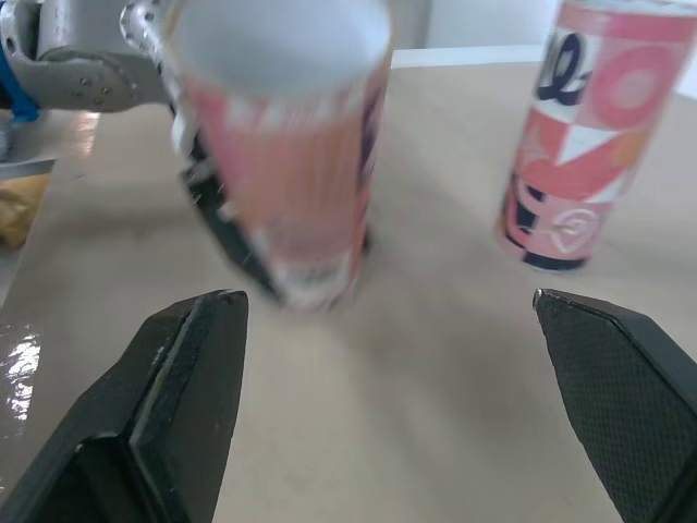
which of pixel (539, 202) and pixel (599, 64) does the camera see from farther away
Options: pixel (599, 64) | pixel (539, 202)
pixel (539, 202)
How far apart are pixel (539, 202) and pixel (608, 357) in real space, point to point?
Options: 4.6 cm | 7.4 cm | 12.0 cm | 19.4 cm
19.4 cm
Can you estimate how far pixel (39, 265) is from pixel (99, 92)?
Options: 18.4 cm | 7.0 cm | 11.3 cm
11.3 cm
